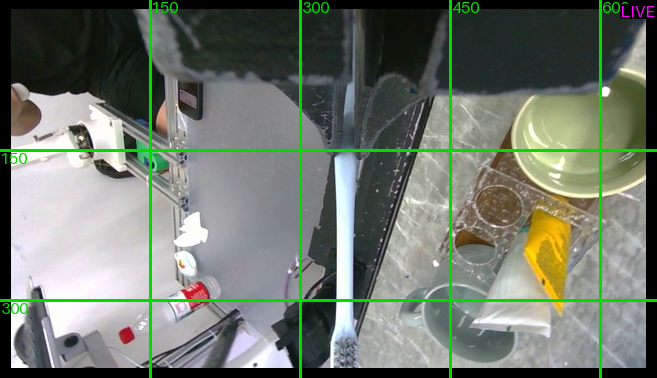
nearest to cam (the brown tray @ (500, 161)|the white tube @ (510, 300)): the white tube
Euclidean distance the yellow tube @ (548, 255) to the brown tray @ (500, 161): 10 cm
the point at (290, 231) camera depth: 60 cm
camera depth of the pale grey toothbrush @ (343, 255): 13 cm
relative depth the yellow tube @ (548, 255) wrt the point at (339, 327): 11 cm
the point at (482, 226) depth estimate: 29 cm
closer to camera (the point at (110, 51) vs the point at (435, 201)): the point at (435, 201)
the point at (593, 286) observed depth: 34 cm
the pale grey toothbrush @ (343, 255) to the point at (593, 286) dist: 36 cm
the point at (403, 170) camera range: 44 cm
